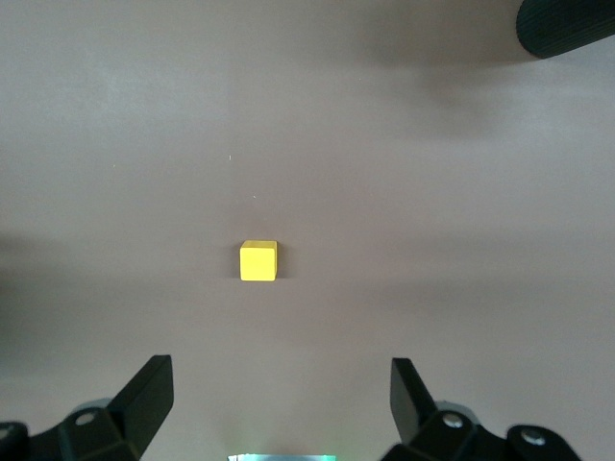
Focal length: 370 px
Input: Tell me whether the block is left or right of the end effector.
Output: left
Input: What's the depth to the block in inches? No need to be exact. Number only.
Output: 21
